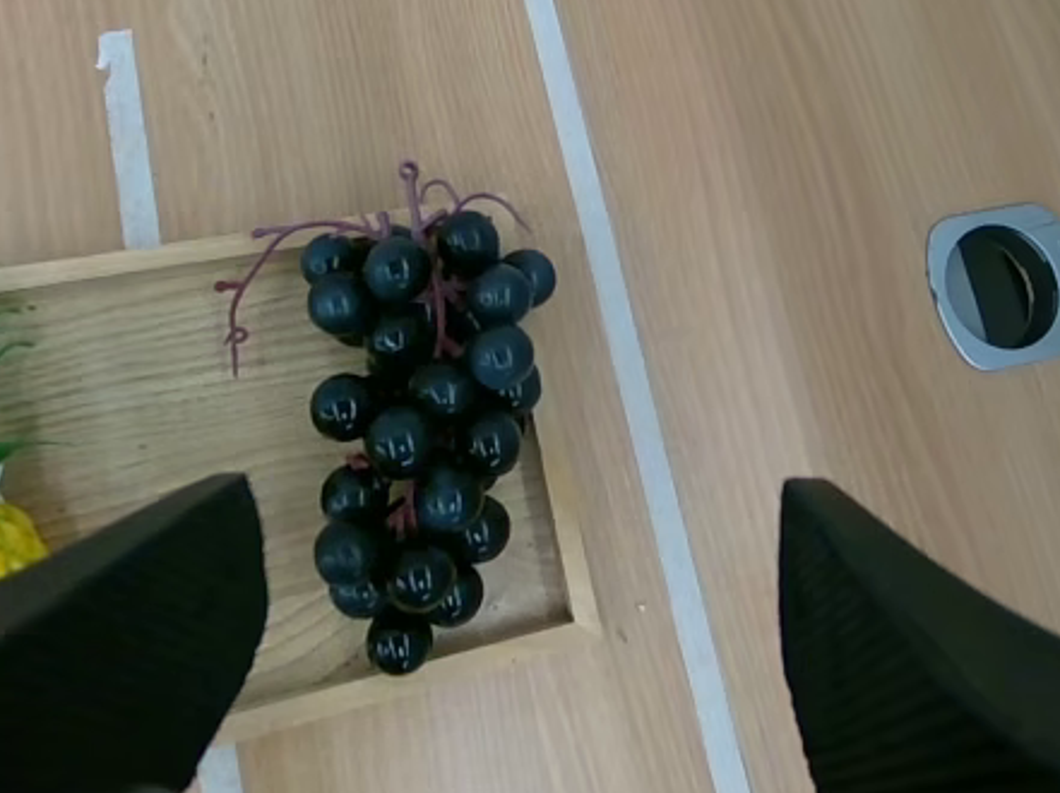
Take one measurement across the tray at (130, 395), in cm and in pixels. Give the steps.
Physical size ≈ 15.8 cm
Edge pixels: (242, 237), (327, 715)
Size in the image = √((327 − 242)² + (715 − 237)²) = 485 px
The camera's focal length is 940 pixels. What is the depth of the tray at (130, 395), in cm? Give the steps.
Depth = focal length × physical size / size in the image = 940 × 15.8 / 485 = 30.6 cm
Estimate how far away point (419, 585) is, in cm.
26.7
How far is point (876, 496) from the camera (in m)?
0.367
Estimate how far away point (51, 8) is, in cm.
34.7
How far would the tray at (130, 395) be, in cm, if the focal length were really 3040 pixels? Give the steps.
Depth = focal length × physical size / size in the image = 3040 × 15.8 / 485 = 99.0 cm
